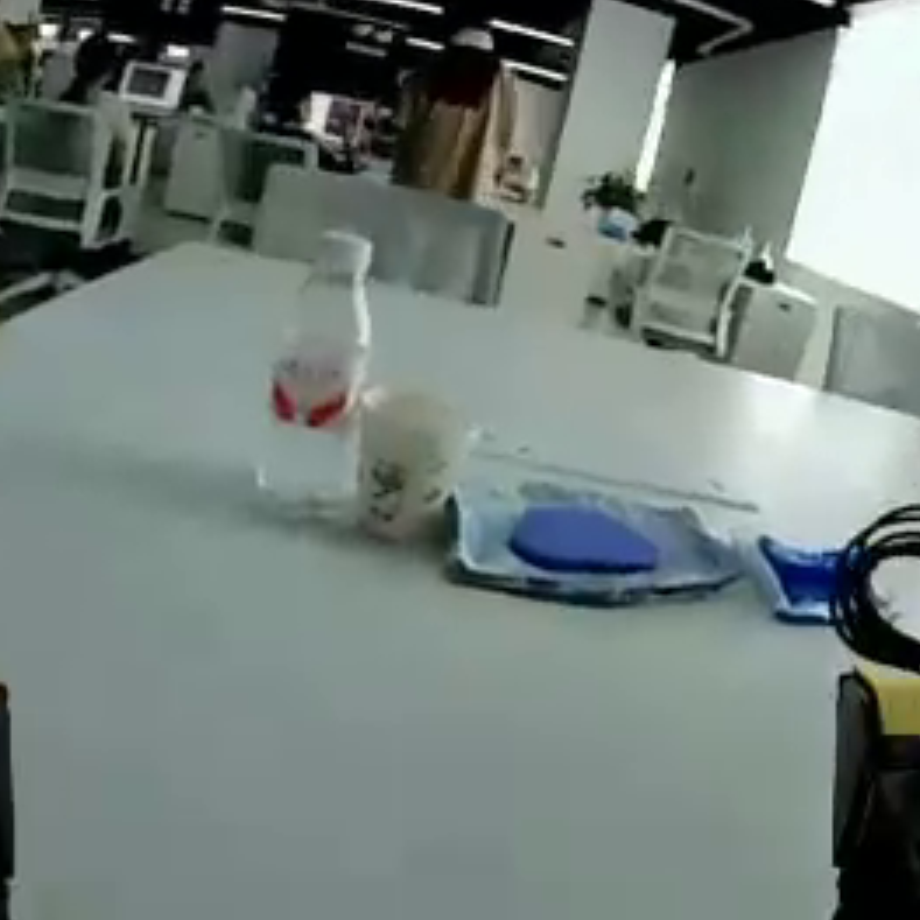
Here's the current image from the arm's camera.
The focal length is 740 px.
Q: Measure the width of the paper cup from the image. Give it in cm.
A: 6.0
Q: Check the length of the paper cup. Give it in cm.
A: 9.3
